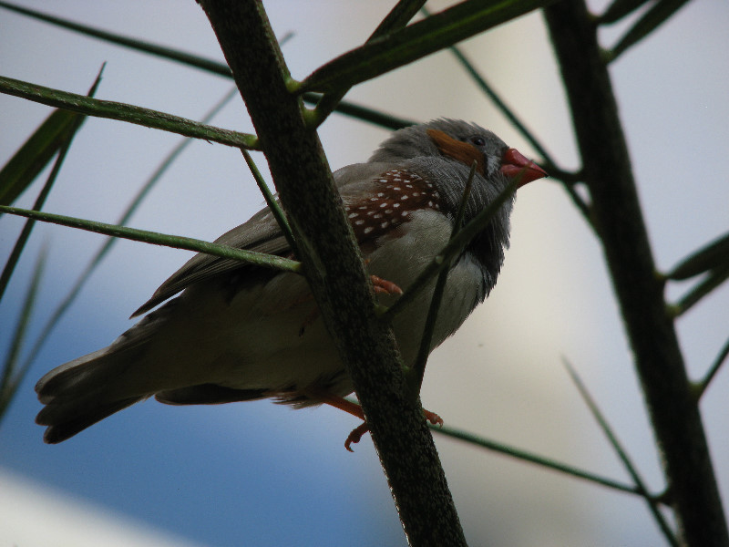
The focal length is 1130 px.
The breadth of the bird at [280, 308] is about 4.4 centimetres.
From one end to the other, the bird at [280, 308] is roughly 10.3 centimetres.
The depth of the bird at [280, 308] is 19.7 centimetres.
